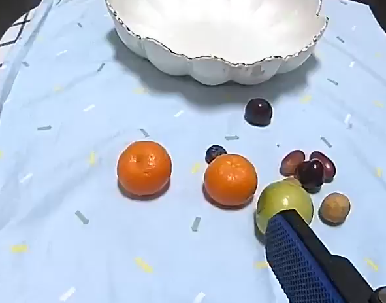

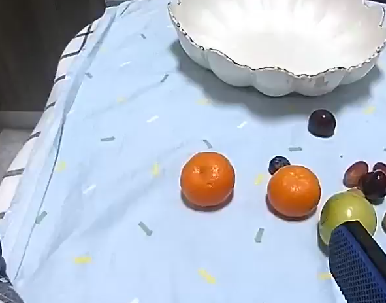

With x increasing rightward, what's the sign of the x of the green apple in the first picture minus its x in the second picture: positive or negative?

Negative

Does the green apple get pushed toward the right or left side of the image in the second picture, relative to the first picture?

Right

